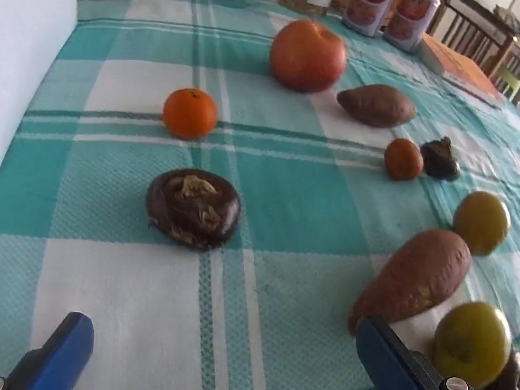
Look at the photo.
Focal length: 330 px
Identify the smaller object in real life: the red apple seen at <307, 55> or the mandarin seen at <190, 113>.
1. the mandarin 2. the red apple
1
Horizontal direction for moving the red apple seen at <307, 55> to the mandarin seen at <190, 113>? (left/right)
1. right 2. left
2
